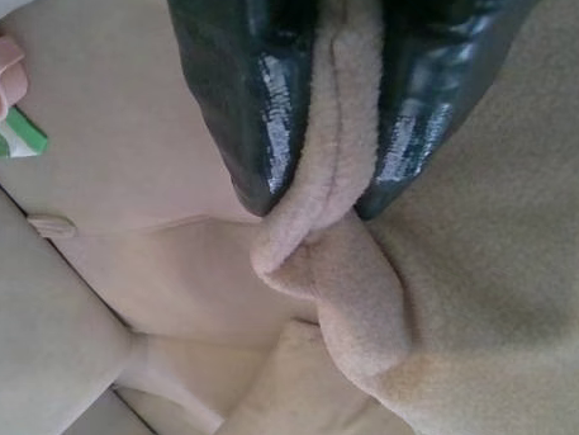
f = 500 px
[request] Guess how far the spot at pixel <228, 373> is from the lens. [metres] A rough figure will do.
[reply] 0.86 m or so.
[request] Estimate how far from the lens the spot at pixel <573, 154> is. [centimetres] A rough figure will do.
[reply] Depth: 11 cm.
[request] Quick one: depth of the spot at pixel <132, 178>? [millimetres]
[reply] 553 mm from the camera.
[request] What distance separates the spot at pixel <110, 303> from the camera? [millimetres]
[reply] That's 868 mm.
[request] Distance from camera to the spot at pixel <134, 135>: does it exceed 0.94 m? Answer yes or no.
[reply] no
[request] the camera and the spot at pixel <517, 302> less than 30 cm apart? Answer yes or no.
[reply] yes
